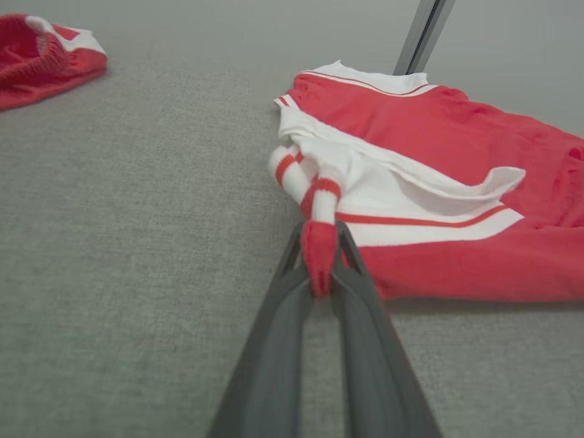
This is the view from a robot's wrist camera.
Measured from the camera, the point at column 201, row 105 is 22.9cm away.
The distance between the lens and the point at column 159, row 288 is 13.2cm.
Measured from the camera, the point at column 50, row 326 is 12.0cm away.
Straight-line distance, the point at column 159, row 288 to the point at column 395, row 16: 64.5cm.
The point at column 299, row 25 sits 57.1cm from the camera.
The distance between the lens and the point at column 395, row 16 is 54.3cm.
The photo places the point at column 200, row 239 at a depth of 14.8cm.
